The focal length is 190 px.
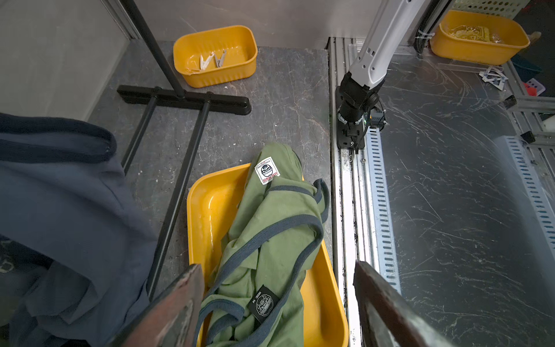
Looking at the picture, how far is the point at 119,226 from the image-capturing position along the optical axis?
11.05 inches

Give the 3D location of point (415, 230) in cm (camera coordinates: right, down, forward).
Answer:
(31.5, 13.8, 44.1)

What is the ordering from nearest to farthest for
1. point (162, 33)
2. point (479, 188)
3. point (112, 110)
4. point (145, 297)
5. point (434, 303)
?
point (145, 297) < point (434, 303) < point (479, 188) < point (112, 110) < point (162, 33)

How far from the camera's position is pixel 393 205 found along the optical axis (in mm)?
465

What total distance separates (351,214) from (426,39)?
619 mm

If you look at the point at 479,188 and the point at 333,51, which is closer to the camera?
the point at 479,188

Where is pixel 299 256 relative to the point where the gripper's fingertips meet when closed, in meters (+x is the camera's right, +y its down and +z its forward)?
(0.035, 0.087, 0.218)

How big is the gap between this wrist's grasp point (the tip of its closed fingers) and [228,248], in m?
0.23

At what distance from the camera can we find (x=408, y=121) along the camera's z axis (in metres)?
0.56

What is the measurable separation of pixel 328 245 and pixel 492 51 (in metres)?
0.74

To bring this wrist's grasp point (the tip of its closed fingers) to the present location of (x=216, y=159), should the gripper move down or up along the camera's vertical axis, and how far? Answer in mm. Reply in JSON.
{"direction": "up", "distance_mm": 67}

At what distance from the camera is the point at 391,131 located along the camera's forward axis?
544 mm

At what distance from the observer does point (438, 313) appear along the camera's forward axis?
38.0 cm

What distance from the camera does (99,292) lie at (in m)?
0.28

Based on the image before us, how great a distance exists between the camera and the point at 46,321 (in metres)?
0.31

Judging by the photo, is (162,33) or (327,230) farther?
(162,33)

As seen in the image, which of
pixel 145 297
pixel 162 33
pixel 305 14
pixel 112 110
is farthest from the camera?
pixel 162 33

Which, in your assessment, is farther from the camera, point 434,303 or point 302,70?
point 302,70

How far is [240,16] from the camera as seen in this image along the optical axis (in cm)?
66.1

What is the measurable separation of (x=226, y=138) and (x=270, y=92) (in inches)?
7.68

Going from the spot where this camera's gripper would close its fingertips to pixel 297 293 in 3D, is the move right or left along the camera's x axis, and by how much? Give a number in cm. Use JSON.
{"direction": "right", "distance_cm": 3.0}

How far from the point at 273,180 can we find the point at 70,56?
657 mm

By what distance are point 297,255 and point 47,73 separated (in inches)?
28.26

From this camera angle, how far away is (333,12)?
62.7 centimetres

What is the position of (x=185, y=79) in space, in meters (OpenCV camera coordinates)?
(-0.266, -0.237, 0.566)

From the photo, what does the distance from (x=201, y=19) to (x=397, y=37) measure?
2.109ft

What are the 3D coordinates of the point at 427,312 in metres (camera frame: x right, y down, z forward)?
(0.296, 0.270, 0.381)
